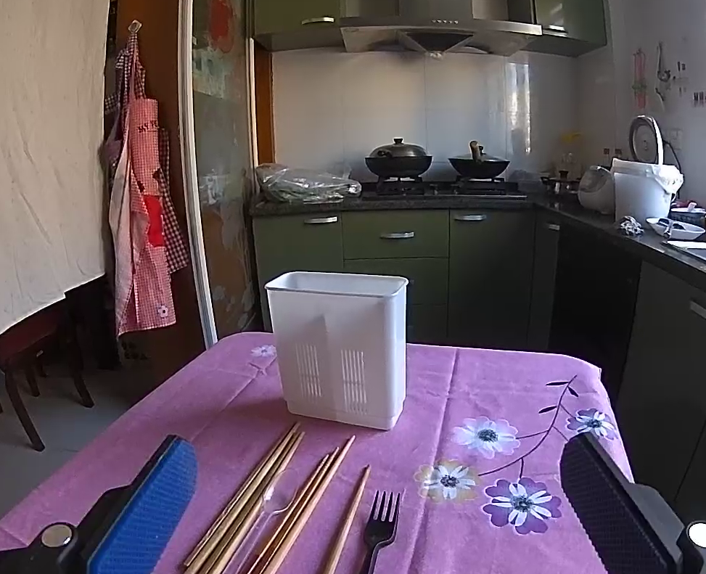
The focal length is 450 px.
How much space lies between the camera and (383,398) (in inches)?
18.01

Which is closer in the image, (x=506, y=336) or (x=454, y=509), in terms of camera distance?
(x=454, y=509)

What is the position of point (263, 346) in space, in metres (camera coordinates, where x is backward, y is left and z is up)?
(-0.711, 0.145, -0.095)

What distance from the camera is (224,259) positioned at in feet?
5.515

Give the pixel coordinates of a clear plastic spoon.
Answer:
[268,519]

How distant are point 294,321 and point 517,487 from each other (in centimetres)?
27.8

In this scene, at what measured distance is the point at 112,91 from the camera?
4.228ft

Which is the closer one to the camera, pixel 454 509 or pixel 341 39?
pixel 454 509

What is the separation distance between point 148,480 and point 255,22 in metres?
2.237

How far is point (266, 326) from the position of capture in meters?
2.138

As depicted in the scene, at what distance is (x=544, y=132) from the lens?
2.285 m

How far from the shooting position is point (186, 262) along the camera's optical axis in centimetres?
142.5

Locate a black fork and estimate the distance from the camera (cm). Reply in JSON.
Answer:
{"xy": [371, 565], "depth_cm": 29.2}

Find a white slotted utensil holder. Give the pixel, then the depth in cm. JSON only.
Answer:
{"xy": [339, 348], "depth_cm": 45.5}

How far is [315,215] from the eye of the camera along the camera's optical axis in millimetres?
1952

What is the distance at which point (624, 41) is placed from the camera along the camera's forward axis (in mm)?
1666

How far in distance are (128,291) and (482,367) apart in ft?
3.865

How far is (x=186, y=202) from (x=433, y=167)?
1429 millimetres

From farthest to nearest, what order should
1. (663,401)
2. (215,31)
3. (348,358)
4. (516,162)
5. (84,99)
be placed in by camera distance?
(516,162)
(215,31)
(84,99)
(663,401)
(348,358)

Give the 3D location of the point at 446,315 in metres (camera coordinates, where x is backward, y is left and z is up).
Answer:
(-2.062, -0.437, -0.130)
